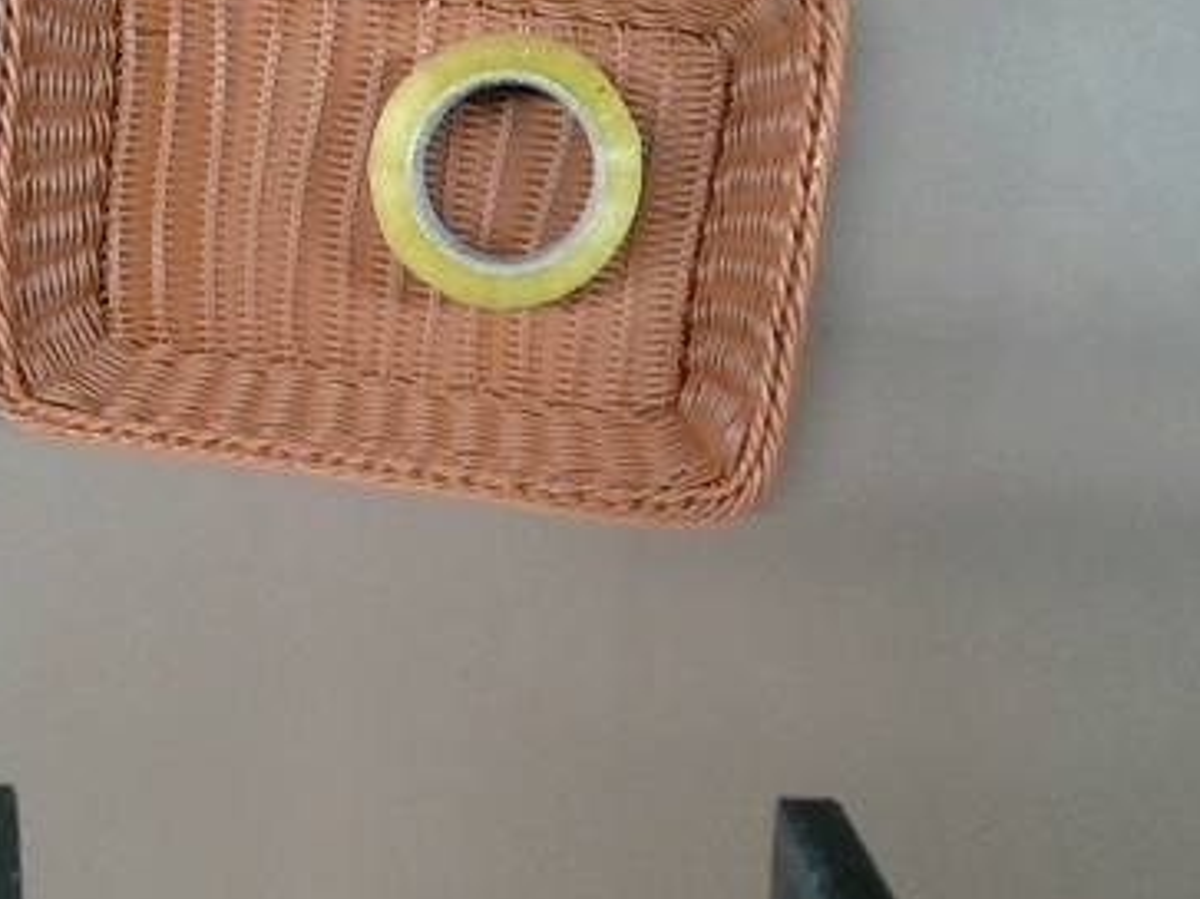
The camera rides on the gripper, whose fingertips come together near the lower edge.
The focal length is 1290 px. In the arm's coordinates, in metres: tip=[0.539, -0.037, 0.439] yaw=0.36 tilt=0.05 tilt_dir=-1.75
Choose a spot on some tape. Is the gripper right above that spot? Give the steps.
Tape: at (510, 282)
Spot straight below the gripper: (481, 397)
Gap right in the image ≈ 0.015 m
Gap up in the image ≈ 0.054 m
Image right, in the arm's axes = (cos(yaw), sin(yaw)) = (cos(0.36), sin(0.36)) = (0.936, 0.352)
Image up, in the arm's axes = (-sin(yaw), cos(yaw)) = (-0.352, 0.936)
Move = gap right × image right + gap up × image up = 0.015 × (0.936, 0.352) + 0.054 × (-0.352, 0.936) = (-0.005, 0.056) m
Target = tip + move = (0.539, -0.037) + (-0.005, 0.056) = (0.534, 0.019) m
Length of the move = √((-0.005)² + 0.056²) = 0.056 m
Lined up (within 0.02 m)? 0.056 ≥ 0.02, so no
